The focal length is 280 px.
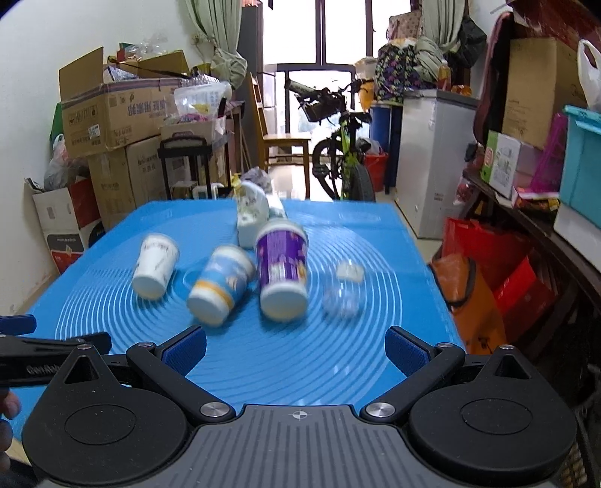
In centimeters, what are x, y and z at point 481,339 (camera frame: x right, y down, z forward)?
(45.0, 18.9, 57.8)

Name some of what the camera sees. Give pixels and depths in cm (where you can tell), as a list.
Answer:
- white cup (155, 265): 34.6 cm
- tissue box (252, 221): 45.5 cm
- clear plastic cup (344, 291)
- purple cup (283, 265): 32.6 cm

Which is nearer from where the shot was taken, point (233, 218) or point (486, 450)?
point (486, 450)

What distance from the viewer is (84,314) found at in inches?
12.69

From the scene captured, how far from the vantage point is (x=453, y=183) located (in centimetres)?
125.3

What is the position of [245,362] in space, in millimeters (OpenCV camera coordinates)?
(-58, 104, 280)

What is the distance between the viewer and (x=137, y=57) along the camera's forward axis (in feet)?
3.52

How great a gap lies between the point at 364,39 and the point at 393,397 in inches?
130.52

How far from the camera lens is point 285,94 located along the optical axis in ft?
8.63

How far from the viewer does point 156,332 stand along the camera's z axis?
0.31 metres

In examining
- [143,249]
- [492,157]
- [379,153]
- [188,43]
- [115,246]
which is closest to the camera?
[143,249]

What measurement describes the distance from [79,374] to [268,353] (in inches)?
9.39

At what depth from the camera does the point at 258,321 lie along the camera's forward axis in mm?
332

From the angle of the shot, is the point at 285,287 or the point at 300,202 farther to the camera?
the point at 300,202

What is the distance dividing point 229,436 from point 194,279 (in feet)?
1.26

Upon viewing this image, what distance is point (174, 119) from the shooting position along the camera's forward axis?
0.80 meters

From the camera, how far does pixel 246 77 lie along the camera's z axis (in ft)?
5.10
